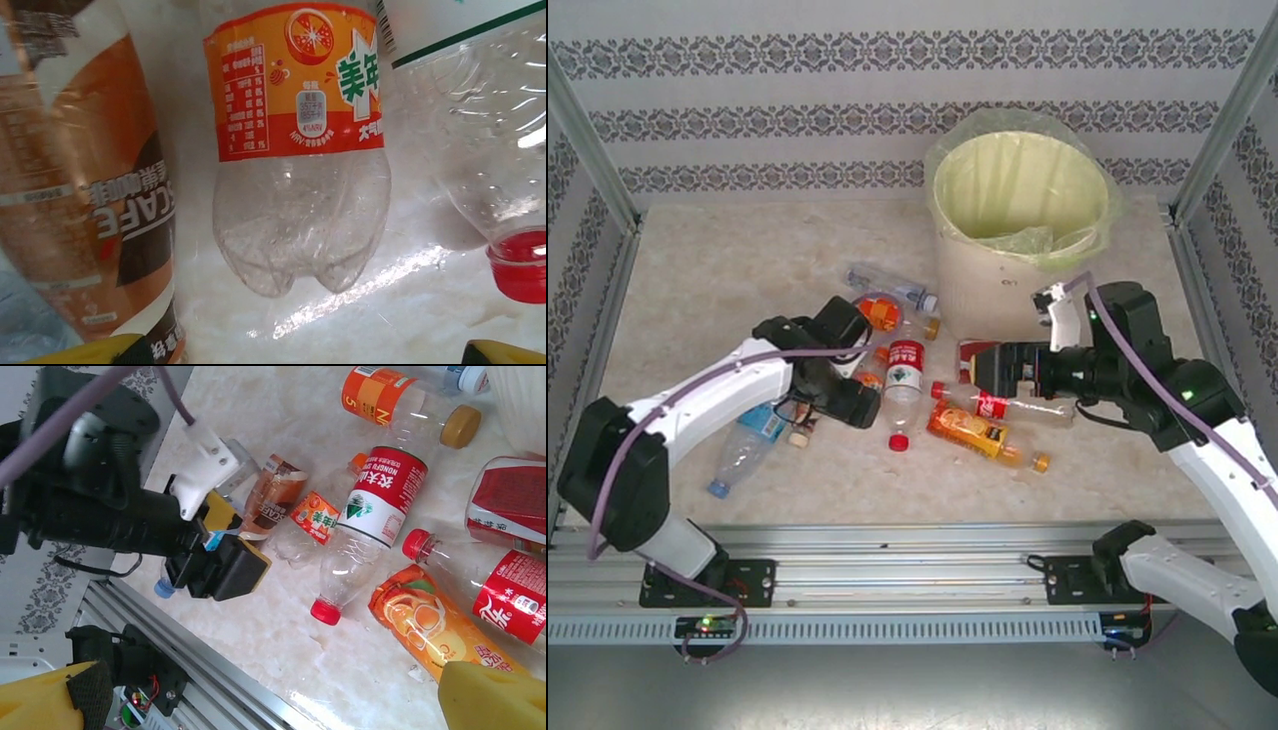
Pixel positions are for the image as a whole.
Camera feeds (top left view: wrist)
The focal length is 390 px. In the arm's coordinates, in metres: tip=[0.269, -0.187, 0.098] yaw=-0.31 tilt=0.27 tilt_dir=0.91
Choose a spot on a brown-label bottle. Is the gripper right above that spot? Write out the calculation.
Brown-label bottle: at (86, 203)
Where the gripper would land: (289, 253)
Error right in the picture ≈ -0.063 m
Error up in the picture ≈ 0.033 m
Picture right, in the arm's axes = (cos(yaw), sin(yaw)) = (cos(-0.31), sin(-0.31)) = (0.952, -0.305)
Picture up, in the arm's axes = (-sin(yaw), cos(yaw)) = (0.305, 0.952)
Move = error right * picture right + error up * picture up = -0.063 * (0.952, -0.305) + 0.033 * (0.305, 0.952) = (-0.050, 0.051) m
Target = tip + move = (0.269, -0.187) + (-0.050, 0.051) = (0.219, -0.136) m
Length of the move = sqrt((-0.050)^2 + 0.051^2) = 0.071 m
Lined up (within 0.02 m)? 0.071 >= 0.02, so no
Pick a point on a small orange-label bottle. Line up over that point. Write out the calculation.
Small orange-label bottle: at (295, 150)
Where the gripper would land: (289, 253)
Error right in the picture ≈ -0.001 m
Error up in the picture ≈ 0.048 m
Picture right, in the arm's axes = (cos(yaw), sin(yaw)) = (cos(-0.31), sin(-0.31)) = (0.952, -0.305)
Picture up, in the arm's axes = (-sin(yaw), cos(yaw)) = (0.305, 0.952)
Move = error right * picture right + error up * picture up = -0.001 * (0.952, -0.305) + 0.048 * (0.305, 0.952) = (0.014, 0.046) m
Target = tip + move = (0.269, -0.187) + (0.014, 0.046) = (0.283, -0.141) m
Length of the move = sqrt(0.014^2 + 0.046^2) = 0.048 m
Lined up before moving (within 0.02 m)? 0.048 >= 0.02, so no
